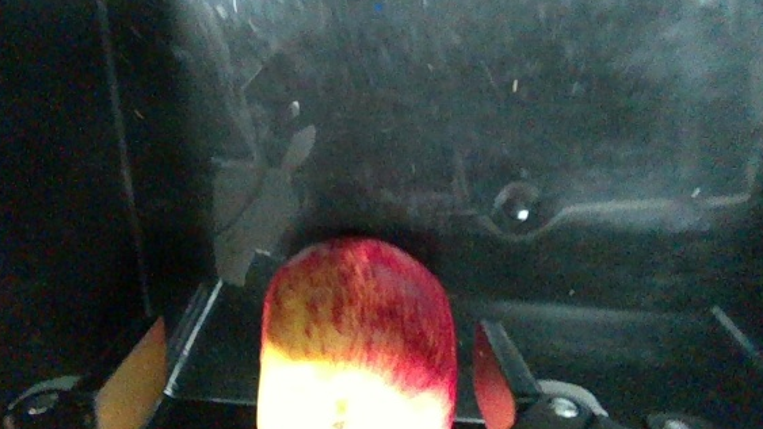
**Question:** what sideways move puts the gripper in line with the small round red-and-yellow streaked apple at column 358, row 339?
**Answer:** 0.012 m right

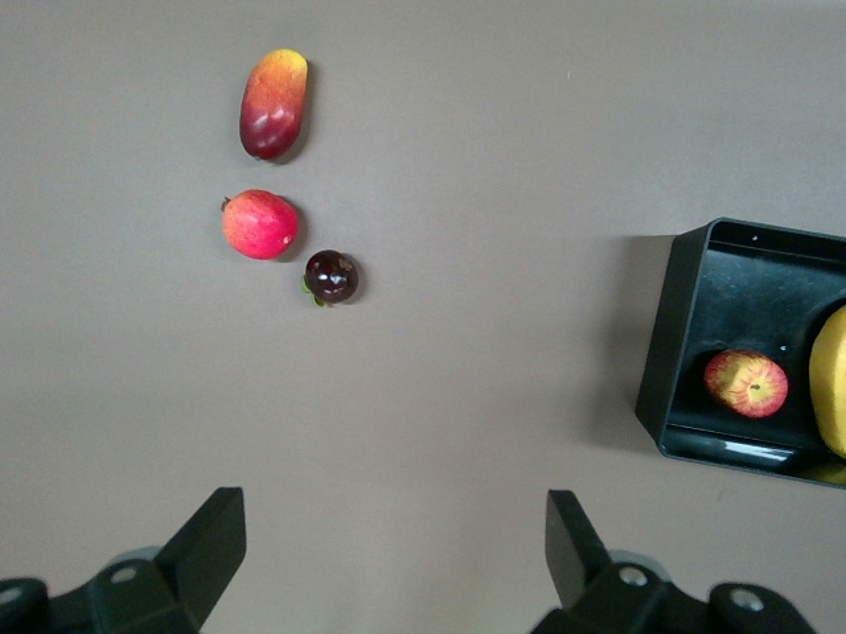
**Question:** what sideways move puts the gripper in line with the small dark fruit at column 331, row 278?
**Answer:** 0.096 m left

